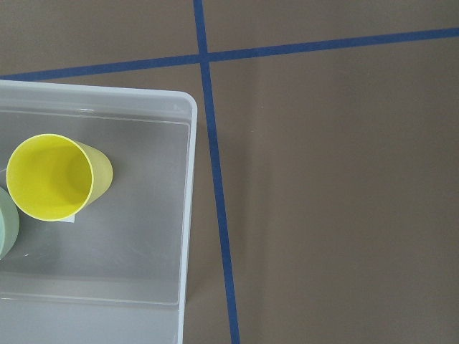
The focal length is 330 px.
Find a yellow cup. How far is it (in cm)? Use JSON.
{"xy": [53, 178], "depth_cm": 34.6}
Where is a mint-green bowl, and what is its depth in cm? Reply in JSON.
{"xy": [5, 221], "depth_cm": 34.5}
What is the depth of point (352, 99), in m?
0.372
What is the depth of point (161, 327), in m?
0.352
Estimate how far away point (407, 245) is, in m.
0.382
